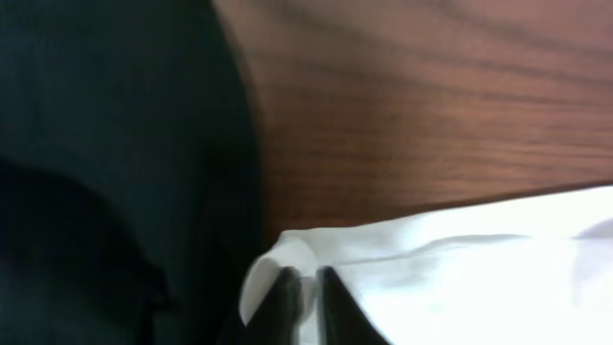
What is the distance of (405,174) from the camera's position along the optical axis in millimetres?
132

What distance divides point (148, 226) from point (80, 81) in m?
0.064

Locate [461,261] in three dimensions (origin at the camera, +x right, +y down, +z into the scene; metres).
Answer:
(0.063, 0.036, 0.127)

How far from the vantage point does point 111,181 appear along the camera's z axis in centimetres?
11.9

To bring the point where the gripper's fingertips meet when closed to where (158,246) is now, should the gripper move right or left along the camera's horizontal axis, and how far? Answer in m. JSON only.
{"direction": "left", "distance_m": 0.056}

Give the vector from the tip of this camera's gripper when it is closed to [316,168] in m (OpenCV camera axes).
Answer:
(0.004, -0.036, 0.035)

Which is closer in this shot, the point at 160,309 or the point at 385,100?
the point at 160,309

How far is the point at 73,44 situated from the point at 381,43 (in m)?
0.127

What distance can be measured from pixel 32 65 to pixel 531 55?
0.692 feet

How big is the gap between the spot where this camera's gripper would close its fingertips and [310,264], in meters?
0.028

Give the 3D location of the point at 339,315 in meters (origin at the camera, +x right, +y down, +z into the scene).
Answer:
(0.006, 0.030, 0.066)

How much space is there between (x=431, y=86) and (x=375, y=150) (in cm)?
3.8

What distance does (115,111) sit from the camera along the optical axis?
12.2 centimetres

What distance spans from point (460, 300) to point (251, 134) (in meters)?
0.109

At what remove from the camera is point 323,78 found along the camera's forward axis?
13.4 cm

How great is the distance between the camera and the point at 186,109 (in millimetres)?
125

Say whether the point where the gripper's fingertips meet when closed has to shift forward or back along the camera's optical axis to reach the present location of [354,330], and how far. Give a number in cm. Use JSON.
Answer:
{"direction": "back", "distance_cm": 3.7}

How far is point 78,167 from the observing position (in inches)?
4.69

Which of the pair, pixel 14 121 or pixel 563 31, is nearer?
pixel 14 121

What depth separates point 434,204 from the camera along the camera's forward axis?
0.131 metres

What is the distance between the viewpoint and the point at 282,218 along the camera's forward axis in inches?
5.04

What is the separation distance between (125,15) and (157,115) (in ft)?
0.143

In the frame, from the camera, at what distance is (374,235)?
0.127 metres

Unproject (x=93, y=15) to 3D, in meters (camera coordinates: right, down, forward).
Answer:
(-0.087, -0.063, 0.124)
